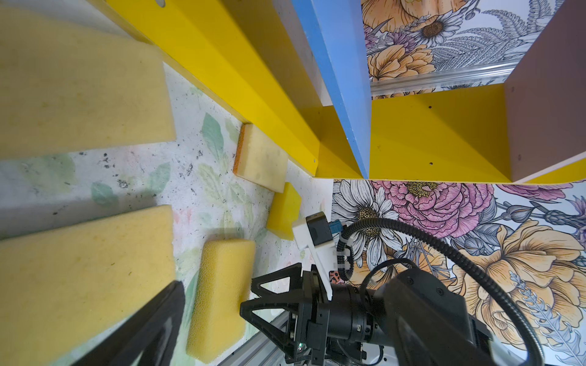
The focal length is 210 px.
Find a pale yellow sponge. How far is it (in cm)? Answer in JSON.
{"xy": [82, 273], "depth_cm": 12.6}
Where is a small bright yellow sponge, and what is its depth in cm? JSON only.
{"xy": [285, 206], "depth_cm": 36.7}
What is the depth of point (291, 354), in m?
0.23
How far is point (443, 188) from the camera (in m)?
0.71
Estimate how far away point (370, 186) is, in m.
0.81
